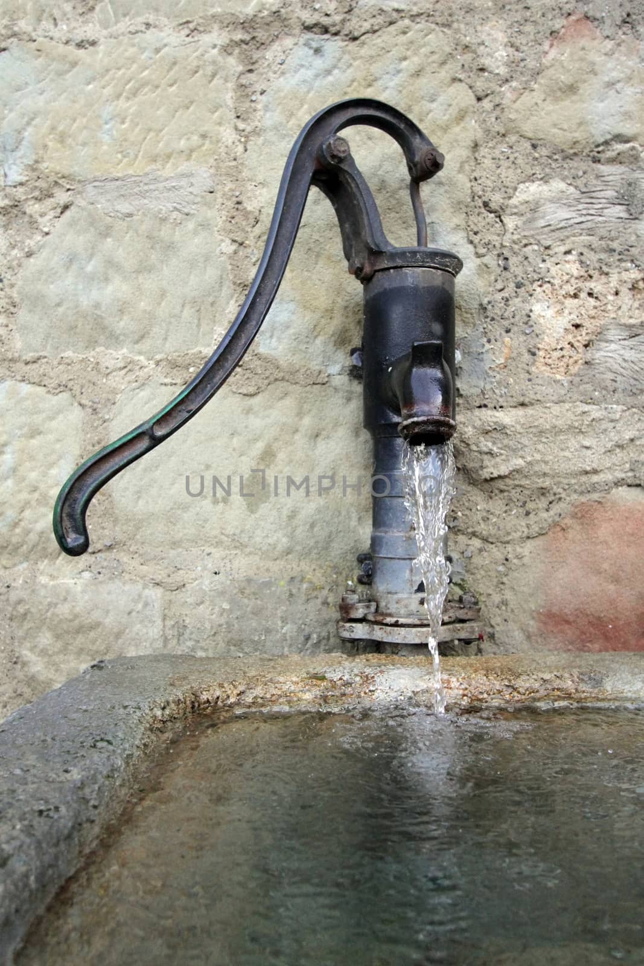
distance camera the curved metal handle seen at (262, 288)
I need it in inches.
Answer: 52.5 in.
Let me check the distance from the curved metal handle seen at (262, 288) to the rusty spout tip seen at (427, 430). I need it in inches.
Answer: That's roughly 10.1 in.
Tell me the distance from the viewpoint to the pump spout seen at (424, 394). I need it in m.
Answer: 1.287 m, roughly.
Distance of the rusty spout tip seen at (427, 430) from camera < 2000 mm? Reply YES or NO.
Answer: YES
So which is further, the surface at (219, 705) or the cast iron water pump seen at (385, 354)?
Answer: I'd go with the cast iron water pump seen at (385, 354).
